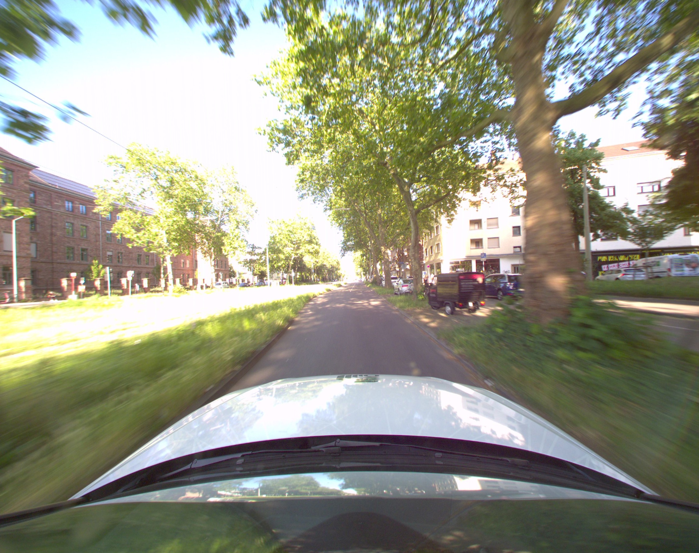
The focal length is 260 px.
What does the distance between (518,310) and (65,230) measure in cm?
6021

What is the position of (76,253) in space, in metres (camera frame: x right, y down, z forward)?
(-44.73, -3.34, 42.07)

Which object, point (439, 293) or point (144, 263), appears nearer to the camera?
point (439, 293)

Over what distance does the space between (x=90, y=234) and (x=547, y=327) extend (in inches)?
2480

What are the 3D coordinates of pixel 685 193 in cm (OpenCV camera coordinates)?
(1470, -356, 1163)

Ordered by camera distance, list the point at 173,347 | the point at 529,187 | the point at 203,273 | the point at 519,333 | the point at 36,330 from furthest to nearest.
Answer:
the point at 203,273 → the point at 36,330 → the point at 173,347 → the point at 529,187 → the point at 519,333

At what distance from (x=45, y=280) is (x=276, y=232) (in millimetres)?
38908

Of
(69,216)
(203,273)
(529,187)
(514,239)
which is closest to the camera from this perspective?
(529,187)

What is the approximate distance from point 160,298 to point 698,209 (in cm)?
3067

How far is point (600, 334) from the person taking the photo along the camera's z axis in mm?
3464

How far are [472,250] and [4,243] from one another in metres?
58.1

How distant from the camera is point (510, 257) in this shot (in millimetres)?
38126

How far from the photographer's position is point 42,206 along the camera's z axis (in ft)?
123

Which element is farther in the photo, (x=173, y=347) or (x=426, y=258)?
(x=426, y=258)

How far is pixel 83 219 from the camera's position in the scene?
43.3m

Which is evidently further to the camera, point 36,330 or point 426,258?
point 426,258

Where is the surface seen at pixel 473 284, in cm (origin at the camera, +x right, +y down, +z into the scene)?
(432, 34, 945)

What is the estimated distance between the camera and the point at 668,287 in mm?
12863

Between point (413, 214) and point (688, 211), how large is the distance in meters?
12.3

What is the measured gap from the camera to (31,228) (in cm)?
3185

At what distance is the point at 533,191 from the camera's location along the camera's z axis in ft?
15.2

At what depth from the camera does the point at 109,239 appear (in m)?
48.2

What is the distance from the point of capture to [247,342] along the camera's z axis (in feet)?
16.2
